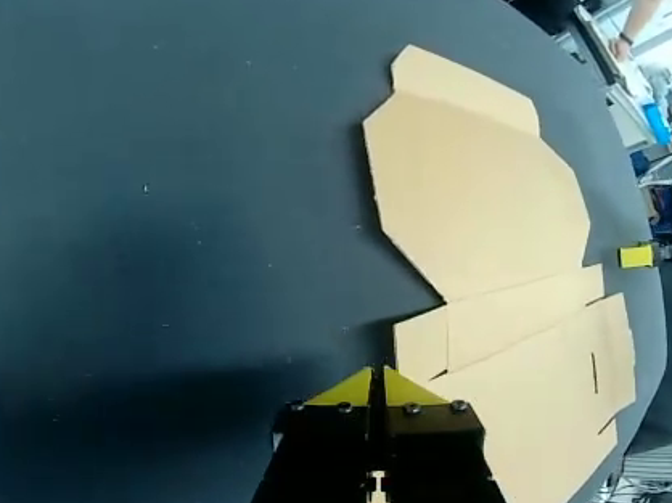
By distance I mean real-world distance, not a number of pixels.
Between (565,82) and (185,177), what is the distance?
54.8cm

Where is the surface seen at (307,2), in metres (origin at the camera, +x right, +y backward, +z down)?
(-0.026, -0.196, -0.179)

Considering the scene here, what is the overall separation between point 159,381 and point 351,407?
8.2cm

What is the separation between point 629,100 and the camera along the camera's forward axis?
897 mm

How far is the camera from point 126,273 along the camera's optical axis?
0.119 m

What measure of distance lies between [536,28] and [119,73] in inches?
24.26

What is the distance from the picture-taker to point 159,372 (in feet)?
0.382

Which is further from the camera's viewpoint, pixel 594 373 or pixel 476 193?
pixel 594 373

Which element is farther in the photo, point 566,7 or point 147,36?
point 566,7

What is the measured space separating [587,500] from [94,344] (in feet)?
1.462

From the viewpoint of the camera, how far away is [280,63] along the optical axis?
174mm

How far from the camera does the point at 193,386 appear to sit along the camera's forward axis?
0.121 m

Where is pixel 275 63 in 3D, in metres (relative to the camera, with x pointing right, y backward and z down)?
(-0.037, -0.172, -0.108)

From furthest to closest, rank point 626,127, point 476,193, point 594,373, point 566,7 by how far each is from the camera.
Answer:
point 626,127 → point 566,7 → point 594,373 → point 476,193

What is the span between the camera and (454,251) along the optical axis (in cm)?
19.4

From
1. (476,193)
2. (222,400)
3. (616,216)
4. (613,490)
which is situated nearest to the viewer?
(222,400)

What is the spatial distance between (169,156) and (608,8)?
13.241 ft

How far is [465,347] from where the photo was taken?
0.595 ft

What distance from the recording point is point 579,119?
37.7 cm

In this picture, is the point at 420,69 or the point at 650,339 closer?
the point at 420,69

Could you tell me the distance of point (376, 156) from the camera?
0.603 feet

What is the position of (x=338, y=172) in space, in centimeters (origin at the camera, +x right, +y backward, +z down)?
(0.1, -17.3, -4.1)

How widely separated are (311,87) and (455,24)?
8.56 inches
